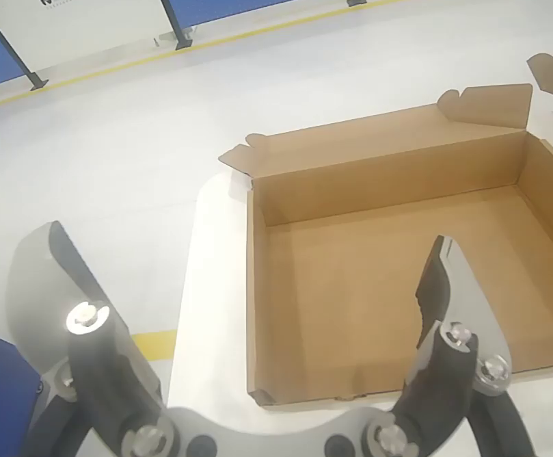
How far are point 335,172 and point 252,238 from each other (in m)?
0.13

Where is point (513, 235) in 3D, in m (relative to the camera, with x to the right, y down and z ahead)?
(0.253, 0.008, 0.341)

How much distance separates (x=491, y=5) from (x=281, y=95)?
1726 mm

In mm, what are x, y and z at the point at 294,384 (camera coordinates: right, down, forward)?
(16, 143, 300)

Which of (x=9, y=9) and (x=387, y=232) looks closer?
(x=387, y=232)

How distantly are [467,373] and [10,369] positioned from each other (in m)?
1.39

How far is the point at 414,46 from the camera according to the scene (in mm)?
2069

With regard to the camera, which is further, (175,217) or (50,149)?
(50,149)

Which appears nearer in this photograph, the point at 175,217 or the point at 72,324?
the point at 72,324

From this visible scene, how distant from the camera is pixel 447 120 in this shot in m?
0.53

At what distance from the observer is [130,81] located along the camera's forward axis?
108.31 inches

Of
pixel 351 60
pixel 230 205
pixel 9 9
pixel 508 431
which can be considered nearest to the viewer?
pixel 508 431

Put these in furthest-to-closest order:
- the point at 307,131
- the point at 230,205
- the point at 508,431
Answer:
1. the point at 307,131
2. the point at 230,205
3. the point at 508,431

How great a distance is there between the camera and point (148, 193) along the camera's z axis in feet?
5.76

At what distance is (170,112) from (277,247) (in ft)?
7.09

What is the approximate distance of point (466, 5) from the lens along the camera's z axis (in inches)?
90.86

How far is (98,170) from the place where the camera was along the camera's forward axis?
2014mm

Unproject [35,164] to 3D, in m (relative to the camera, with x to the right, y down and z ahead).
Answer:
(-1.689, -0.446, 2.231)

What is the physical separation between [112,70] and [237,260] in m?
3.38

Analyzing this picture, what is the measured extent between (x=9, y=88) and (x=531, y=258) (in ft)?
14.85

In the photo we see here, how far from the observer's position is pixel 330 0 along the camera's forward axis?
8.990ft

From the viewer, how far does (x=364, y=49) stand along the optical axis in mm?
2180

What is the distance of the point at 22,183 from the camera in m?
2.12
